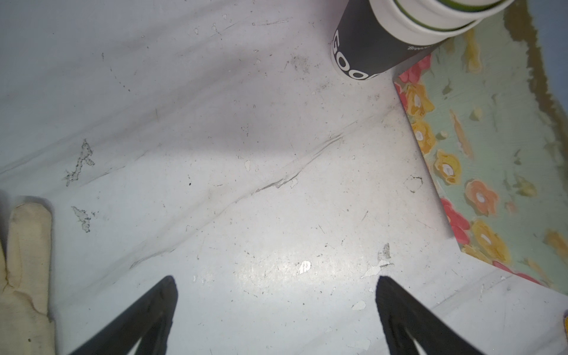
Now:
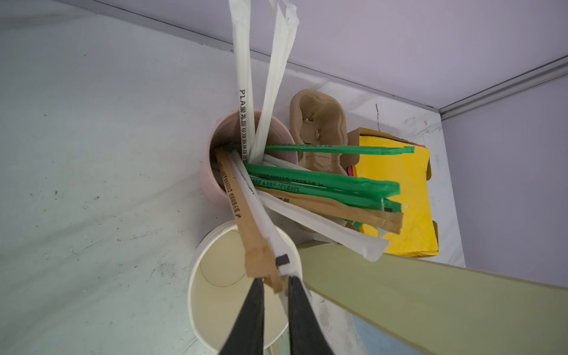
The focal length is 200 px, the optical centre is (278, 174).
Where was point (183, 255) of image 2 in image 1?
[315, 51]
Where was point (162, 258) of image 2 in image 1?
[294, 50]
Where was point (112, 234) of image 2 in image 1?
[247, 17]
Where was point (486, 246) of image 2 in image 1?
out of view
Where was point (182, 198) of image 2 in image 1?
out of view
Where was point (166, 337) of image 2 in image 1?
[303, 132]
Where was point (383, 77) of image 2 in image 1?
out of view
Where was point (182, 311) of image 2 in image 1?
[316, 111]
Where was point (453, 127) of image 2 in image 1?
out of view
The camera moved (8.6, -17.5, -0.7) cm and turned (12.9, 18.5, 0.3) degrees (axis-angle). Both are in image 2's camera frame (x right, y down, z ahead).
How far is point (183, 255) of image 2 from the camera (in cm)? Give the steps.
Same point in image 1: (315, 51)
Lens distortion: small, but non-square pixels can throw off triangulation
Depth by eye ≈ 25.9 cm
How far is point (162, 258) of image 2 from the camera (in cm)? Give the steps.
Same point in image 1: (294, 50)
Lens distortion: small, but non-square pixels can throw off triangulation
Depth by eye ≈ 24.9 cm
